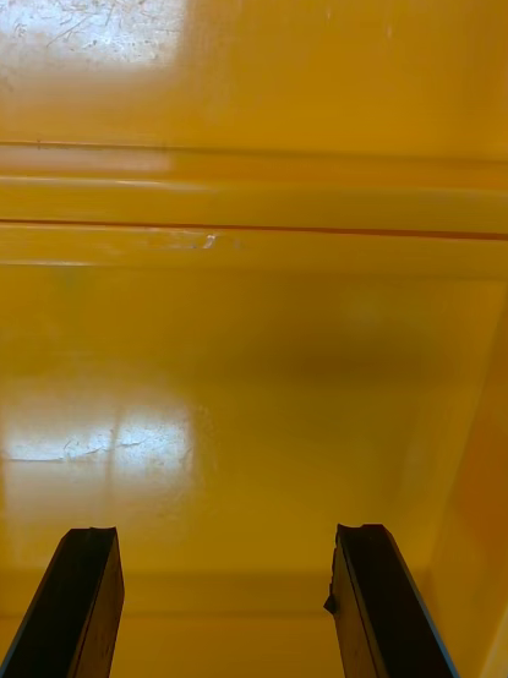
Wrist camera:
Query: Distance of the yellow bin @ (x=244, y=364) from the lens?
A: 0.557 metres
B: 0.257 metres
Result: B
Query: Could you estimate how far the spot at (x=326, y=345) is from the camera?
A: 0.575 metres
B: 0.172 metres
C: 0.257 metres
D: 0.384 metres
Result: C
Query: Estimate the camera's range to the spot at (x=227, y=69).
A: 0.336 metres
B: 0.575 metres
C: 0.197 metres
D: 0.115 metres
Result: C
Query: Which has the lower depth value, the spot at (x=463, y=614) or the spot at (x=250, y=5)?
A: the spot at (x=250, y=5)
B: the spot at (x=463, y=614)
Result: A
Query: Which has the larger depth value, the spot at (x=132, y=463) or the spot at (x=252, y=20)?
A: the spot at (x=132, y=463)
B: the spot at (x=252, y=20)
Result: A
Query: Tell me if the spot at (x=405, y=214) is beyond 0.08 metres from the camera.
A: No
B: Yes
Result: B
